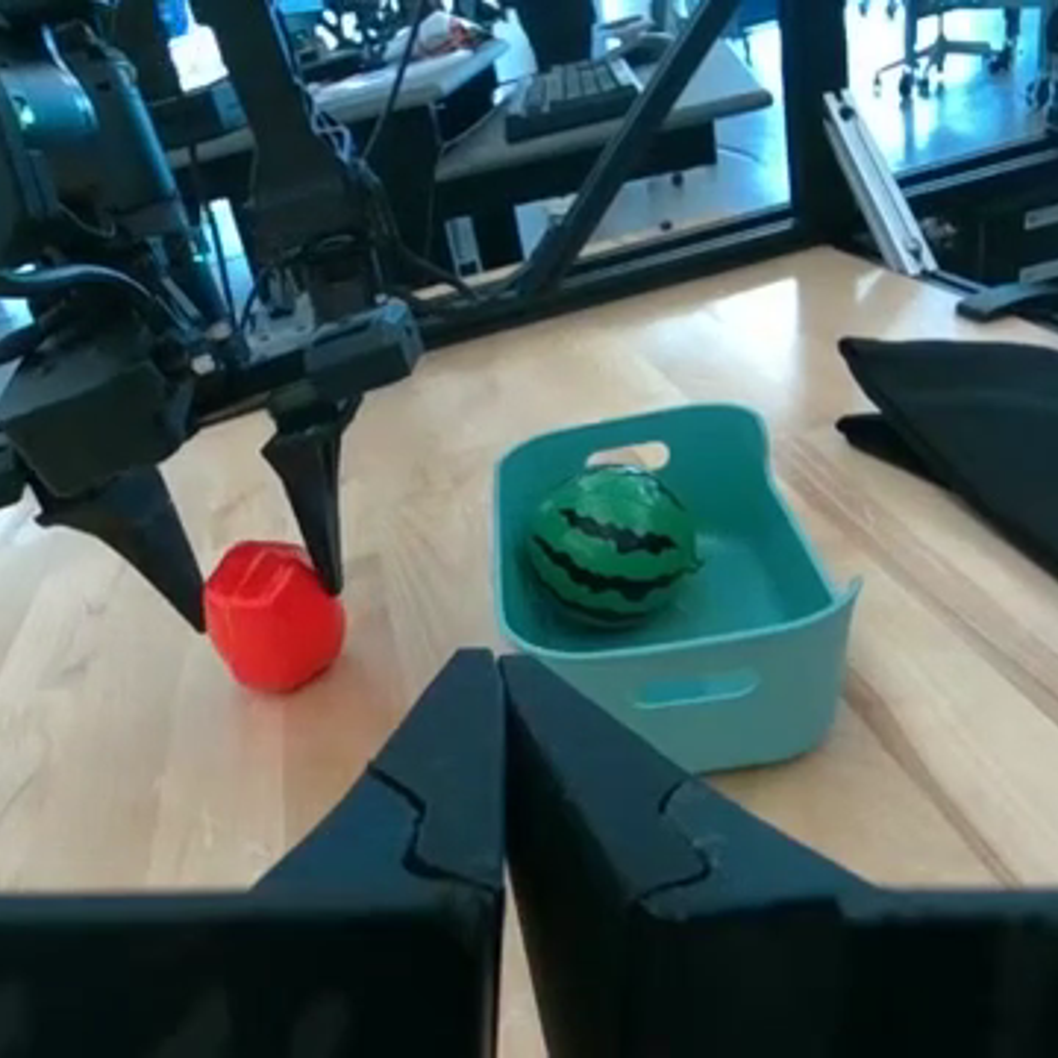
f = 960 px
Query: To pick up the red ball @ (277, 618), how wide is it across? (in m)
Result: 0.048 m.
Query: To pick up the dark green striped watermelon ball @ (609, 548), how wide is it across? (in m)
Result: 0.058 m.
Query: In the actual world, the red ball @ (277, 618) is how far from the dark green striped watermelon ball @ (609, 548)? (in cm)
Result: 12.6 cm.
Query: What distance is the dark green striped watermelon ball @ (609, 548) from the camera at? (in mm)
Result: 338 mm.
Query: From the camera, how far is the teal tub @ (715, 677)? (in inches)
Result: 10.9 in.
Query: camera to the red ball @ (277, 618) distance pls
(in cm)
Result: 36.1 cm.
